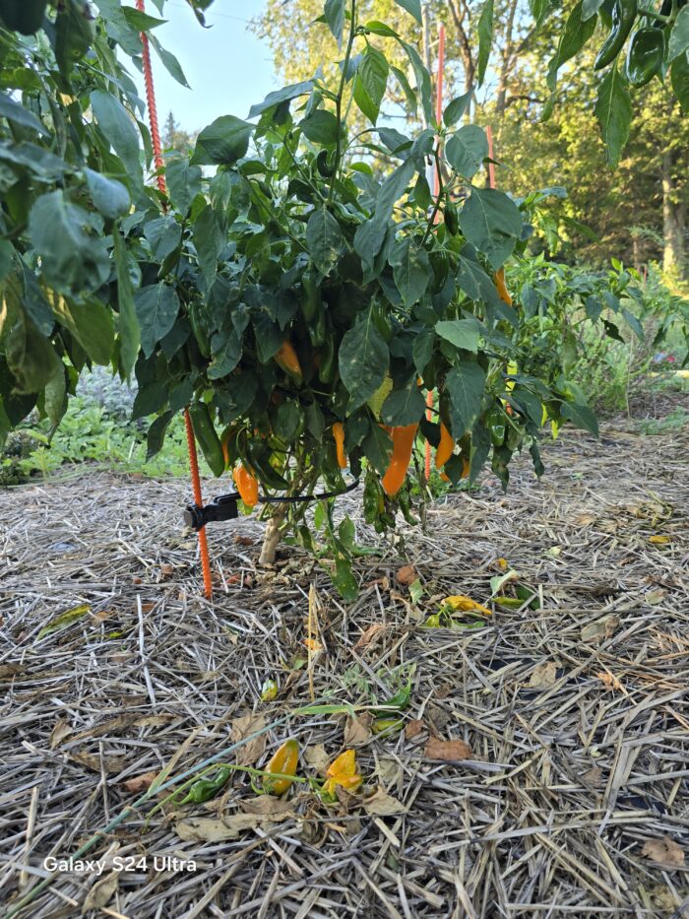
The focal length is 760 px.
In real life, the green pepper seen at 207,436 is about 112 millimeters long.
